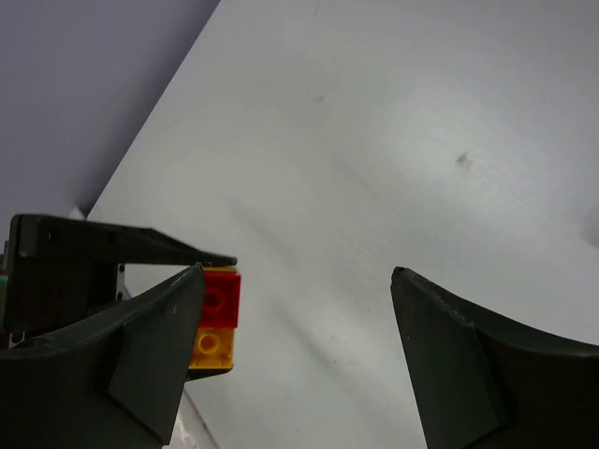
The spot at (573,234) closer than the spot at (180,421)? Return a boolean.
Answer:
True
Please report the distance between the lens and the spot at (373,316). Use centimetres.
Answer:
38.2 cm from the camera.
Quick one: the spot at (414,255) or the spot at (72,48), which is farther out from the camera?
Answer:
the spot at (72,48)
